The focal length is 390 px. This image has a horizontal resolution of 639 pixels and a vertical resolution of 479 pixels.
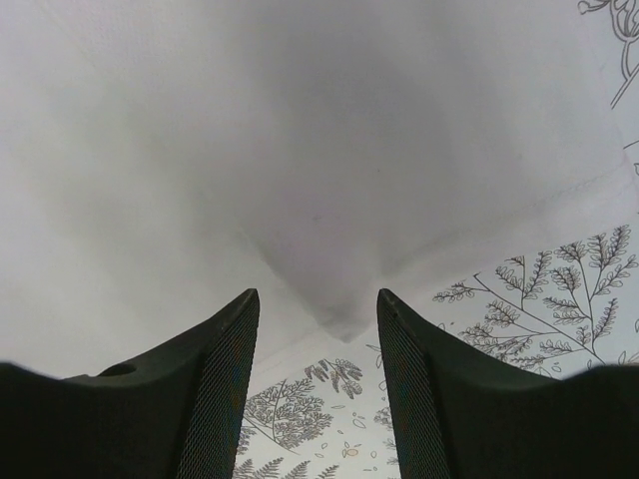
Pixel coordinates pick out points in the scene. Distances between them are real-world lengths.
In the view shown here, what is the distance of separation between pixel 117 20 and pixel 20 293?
135 millimetres

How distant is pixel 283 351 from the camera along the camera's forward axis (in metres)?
0.199

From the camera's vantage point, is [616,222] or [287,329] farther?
[287,329]

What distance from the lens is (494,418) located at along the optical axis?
4.9 cm

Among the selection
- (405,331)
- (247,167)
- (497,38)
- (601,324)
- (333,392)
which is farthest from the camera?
(333,392)

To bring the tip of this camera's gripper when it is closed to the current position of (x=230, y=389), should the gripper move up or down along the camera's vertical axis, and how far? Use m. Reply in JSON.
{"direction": "down", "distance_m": 0.018}

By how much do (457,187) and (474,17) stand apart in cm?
5.6

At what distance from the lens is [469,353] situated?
8.5 cm

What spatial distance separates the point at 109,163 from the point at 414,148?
0.365ft

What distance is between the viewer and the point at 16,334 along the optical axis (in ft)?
0.641

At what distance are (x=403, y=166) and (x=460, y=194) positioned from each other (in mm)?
25

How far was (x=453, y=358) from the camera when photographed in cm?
8.1

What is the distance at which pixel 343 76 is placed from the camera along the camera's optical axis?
12.6 centimetres

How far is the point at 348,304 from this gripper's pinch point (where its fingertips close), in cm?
3.5

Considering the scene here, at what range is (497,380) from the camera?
0.064 meters

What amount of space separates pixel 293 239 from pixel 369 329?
6.3 cm

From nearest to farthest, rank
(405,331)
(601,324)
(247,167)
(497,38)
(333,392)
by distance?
(405,331) → (497,38) → (247,167) → (601,324) → (333,392)

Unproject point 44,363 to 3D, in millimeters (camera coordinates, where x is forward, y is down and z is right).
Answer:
(208, 64, -148)

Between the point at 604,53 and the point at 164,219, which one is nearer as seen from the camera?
the point at 604,53

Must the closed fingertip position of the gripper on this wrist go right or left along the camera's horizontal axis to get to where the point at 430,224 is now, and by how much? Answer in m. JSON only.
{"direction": "right", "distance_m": 0.045}

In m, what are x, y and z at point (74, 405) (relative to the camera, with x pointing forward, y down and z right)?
(0.044, 0.018, -0.028)

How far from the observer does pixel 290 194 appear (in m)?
0.149

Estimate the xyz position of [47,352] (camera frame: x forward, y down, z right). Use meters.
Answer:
(0.203, 0.057, -0.142)

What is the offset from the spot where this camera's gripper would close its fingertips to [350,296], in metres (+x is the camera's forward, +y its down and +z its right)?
(0.028, 0.005, 0.015)

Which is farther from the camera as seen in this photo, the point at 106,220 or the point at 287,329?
the point at 287,329

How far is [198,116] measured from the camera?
5.25 inches

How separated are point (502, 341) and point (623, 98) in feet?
0.382
